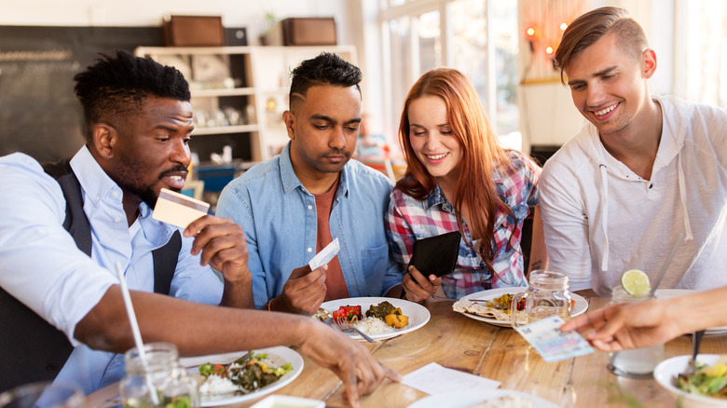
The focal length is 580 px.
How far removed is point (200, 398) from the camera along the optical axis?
1159mm

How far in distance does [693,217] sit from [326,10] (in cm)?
628

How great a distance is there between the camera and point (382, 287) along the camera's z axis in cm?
227

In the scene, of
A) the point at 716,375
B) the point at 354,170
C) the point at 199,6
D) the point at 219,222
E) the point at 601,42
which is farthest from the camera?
the point at 199,6

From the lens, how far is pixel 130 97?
1.56 meters

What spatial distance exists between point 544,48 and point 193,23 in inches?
145

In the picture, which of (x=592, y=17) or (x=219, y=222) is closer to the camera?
(x=219, y=222)

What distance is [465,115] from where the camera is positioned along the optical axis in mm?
2092

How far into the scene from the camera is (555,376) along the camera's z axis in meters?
1.23

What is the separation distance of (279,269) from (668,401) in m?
1.44

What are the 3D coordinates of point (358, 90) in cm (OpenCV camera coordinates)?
(-2, -44, 225)

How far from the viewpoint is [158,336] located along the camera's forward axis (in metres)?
1.12

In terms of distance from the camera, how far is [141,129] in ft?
5.14

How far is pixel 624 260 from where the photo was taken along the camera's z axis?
83.7 inches

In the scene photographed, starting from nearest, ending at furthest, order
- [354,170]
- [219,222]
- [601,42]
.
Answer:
[219,222] → [601,42] → [354,170]

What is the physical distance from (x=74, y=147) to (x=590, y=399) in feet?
21.0

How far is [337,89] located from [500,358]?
1198 mm

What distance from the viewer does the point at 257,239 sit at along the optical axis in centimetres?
219

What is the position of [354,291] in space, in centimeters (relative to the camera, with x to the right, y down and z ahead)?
(-3, 34, 225)

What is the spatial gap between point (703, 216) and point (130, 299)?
1860 mm

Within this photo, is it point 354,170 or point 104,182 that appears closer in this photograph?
point 104,182

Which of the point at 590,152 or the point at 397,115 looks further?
the point at 397,115

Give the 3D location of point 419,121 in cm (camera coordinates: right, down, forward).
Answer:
(20, -30, 211)
